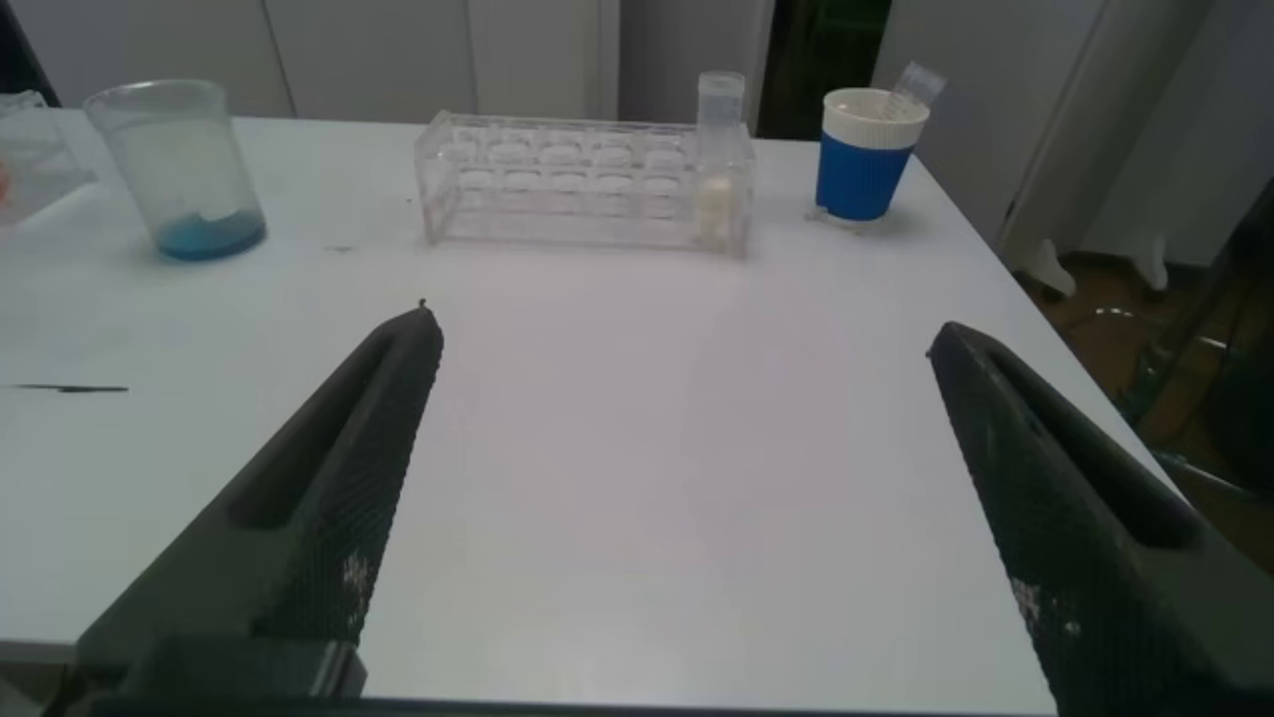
the blue-banded paper cup size along longest axis ... 105 mm
the blue-banded paper cup depth value ... 473 mm
the blue-banded paper cup width, estimated ... 65 mm
